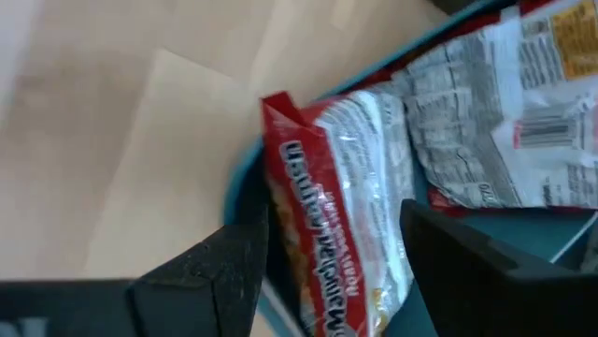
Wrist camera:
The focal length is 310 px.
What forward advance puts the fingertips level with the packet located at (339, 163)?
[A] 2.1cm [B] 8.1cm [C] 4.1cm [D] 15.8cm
A
